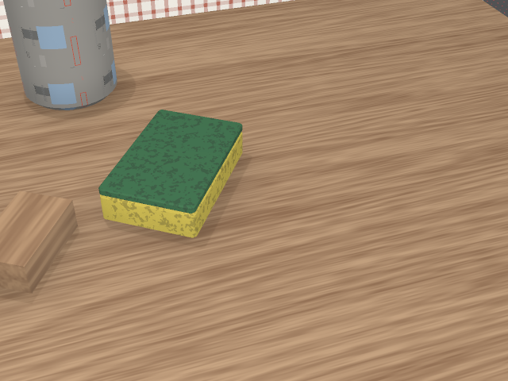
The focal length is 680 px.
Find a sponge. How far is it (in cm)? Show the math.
Position in the image: (172, 173)
Opposite edges: (120, 159), (225, 182)
Size in the image = sqrt((225 - 120)**2 + (182 - 159)**2) = 107 px
Physical size ~ 8.1 cm
Distance = focal length * physical size / size in the image = 680 * 8.1 / 107 = 51.5 cm
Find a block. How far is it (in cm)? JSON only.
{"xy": [32, 238], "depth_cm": 44.5}
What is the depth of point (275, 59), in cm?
69.4
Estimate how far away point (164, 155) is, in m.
0.510
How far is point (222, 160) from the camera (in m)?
0.508
